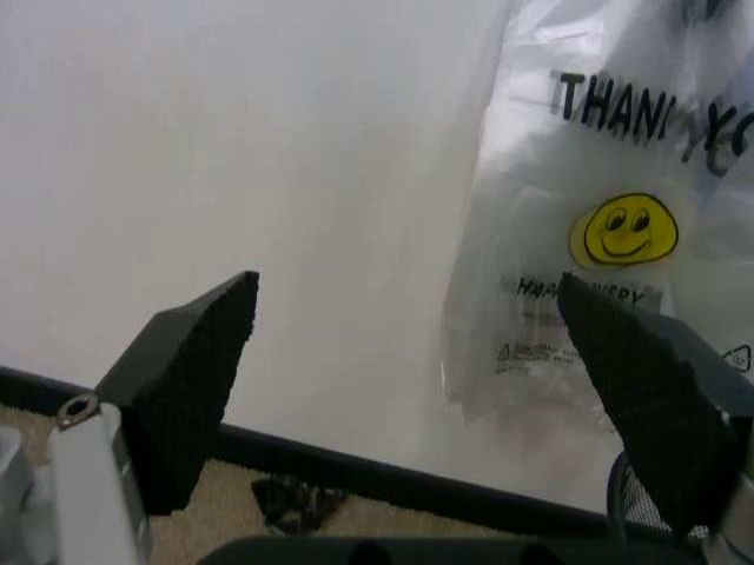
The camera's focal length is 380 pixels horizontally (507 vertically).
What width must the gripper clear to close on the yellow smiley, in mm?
The yellow smiley: about 65 millimetres.
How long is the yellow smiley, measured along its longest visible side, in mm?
111 millimetres, roughly.
